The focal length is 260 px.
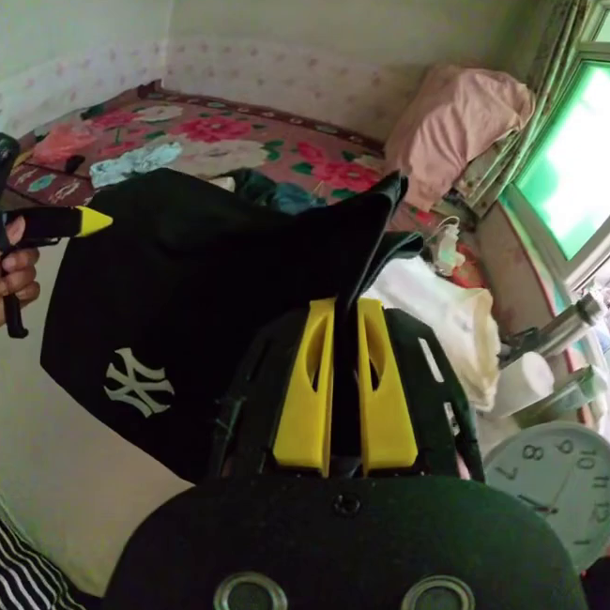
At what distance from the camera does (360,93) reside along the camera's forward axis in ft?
5.804

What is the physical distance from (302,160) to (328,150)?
0.312 meters

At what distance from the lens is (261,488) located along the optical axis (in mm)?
49

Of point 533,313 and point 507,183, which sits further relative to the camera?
point 507,183

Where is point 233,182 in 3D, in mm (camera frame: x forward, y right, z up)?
(987, -302, 491)

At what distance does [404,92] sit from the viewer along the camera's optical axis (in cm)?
165.8

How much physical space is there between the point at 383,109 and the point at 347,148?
642mm

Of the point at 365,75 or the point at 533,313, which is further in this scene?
the point at 365,75

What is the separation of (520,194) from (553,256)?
52.1cm

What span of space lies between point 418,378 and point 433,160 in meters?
1.580

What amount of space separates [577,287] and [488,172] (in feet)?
2.681

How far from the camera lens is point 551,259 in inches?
36.86

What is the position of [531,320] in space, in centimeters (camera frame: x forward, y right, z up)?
(83.3, 94.4, -6.9)

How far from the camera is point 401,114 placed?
70.46 inches

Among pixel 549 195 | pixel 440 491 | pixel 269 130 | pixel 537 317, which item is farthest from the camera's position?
pixel 269 130

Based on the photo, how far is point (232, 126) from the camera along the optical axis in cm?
159.7

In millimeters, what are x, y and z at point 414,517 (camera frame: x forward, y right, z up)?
(39, 20, -43)

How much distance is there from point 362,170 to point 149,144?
1337 mm

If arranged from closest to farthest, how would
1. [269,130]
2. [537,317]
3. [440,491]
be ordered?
[440,491], [537,317], [269,130]

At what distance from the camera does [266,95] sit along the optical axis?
6.390ft

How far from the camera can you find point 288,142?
1558 millimetres

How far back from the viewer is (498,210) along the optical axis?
118.9 cm
